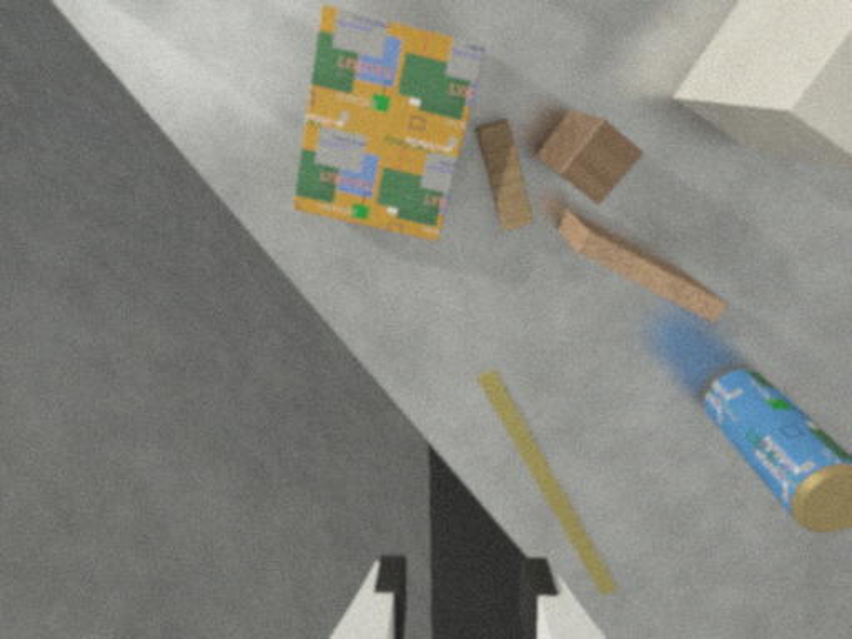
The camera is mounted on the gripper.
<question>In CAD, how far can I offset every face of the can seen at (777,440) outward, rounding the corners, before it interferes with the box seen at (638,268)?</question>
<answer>approx. 9 cm</answer>
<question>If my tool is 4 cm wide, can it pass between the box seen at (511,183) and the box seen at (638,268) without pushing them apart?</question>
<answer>no</answer>
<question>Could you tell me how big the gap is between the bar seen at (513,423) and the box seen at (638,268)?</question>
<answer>approx. 12 cm</answer>
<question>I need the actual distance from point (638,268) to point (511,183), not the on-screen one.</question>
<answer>approx. 10 cm</answer>
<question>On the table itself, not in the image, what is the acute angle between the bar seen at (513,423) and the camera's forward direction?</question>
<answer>approx. 28°</answer>
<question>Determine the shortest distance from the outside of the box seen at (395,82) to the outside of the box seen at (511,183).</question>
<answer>approx. 1 cm</answer>
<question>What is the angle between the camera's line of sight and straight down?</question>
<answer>approx. 23°</answer>
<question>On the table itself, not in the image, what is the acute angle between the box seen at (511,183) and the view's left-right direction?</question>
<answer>approx. 73°</answer>
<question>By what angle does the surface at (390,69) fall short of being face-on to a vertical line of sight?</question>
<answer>approx. 0°</answer>
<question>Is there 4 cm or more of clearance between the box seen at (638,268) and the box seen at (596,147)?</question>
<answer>no</answer>
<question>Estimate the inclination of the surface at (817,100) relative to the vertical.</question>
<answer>approx. 90°</answer>
